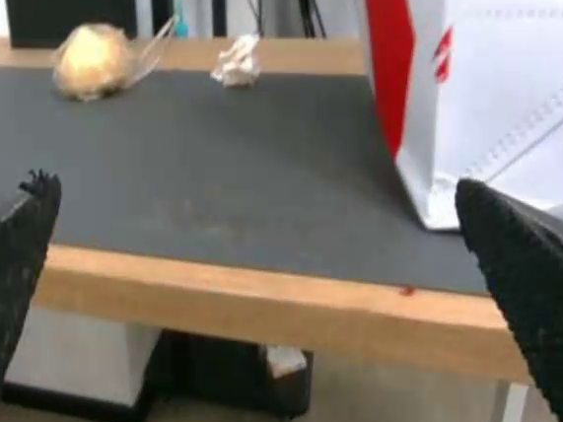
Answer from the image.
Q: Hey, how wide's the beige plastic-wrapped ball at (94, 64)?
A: It's about 90 mm across.
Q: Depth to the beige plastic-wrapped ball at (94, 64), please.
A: About 535 mm.
